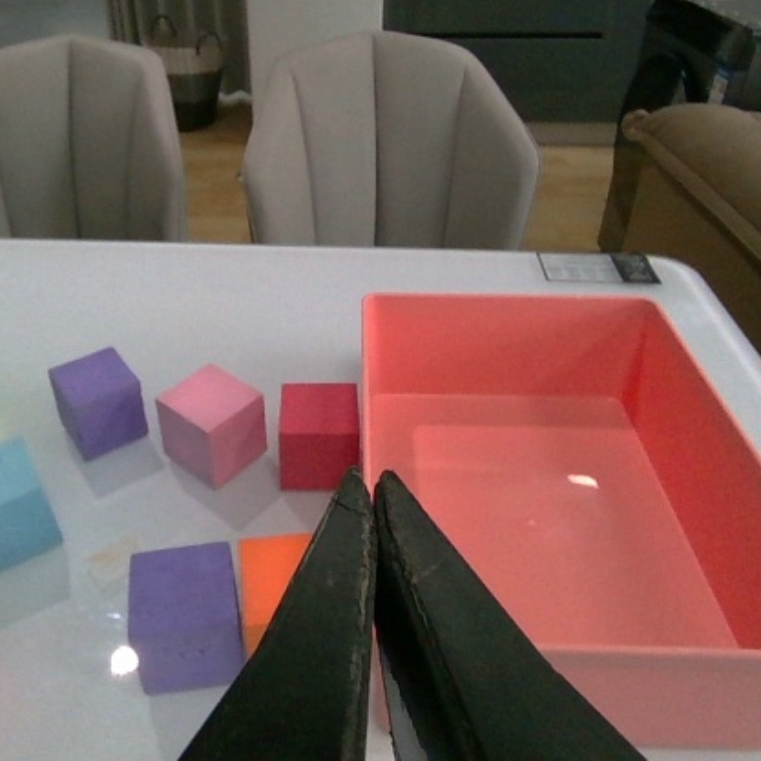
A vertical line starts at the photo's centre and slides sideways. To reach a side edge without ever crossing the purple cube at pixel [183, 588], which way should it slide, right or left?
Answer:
right
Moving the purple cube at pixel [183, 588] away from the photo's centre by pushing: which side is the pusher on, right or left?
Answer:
right
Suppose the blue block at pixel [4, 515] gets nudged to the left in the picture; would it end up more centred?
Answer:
no
